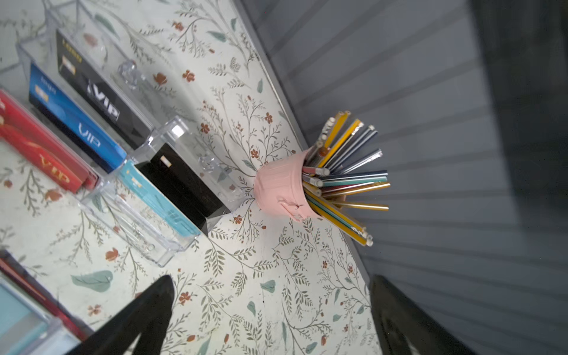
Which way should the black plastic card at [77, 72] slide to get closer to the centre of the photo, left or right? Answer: right
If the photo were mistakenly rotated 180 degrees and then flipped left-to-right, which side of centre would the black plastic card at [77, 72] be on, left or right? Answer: left
